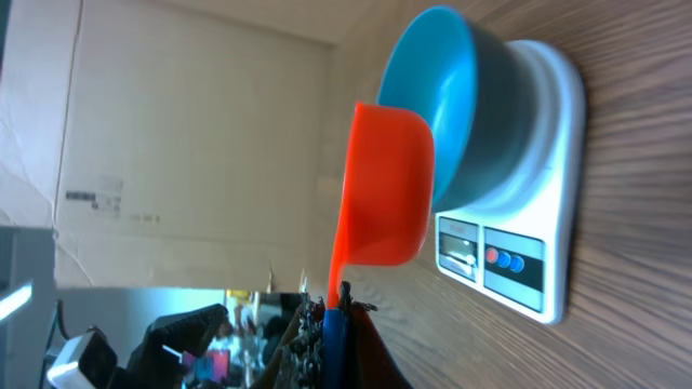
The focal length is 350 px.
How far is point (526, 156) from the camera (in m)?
0.25
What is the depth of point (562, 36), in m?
0.28
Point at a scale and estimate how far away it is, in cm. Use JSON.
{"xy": [503, 236], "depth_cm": 29.0}
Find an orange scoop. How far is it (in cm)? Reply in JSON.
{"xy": [390, 157], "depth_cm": 10.7}
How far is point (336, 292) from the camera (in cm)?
8.7
